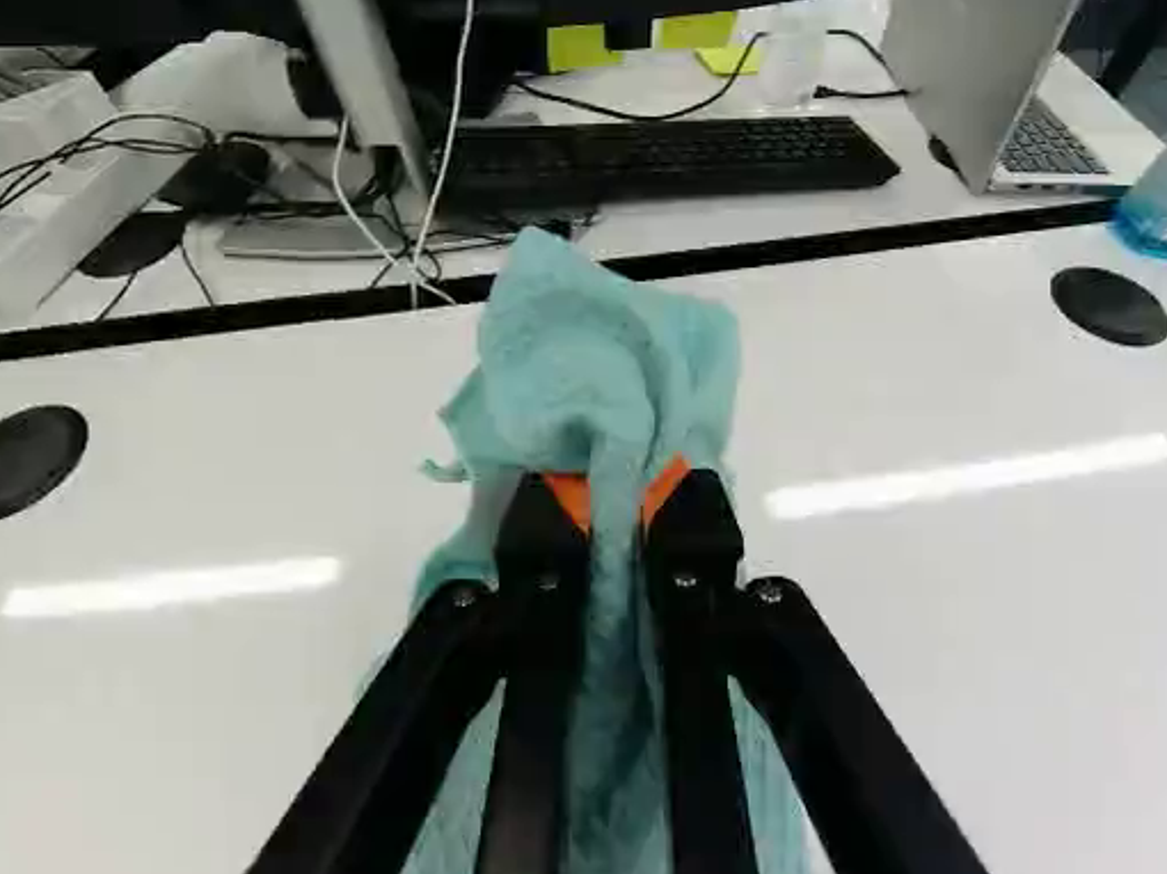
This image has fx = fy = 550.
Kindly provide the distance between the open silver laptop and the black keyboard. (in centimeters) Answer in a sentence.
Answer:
It's about 31.9 cm.
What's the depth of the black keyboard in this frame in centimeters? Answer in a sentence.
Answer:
The depth is 51.6 cm.
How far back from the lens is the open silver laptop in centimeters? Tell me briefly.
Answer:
About 45.9 cm.
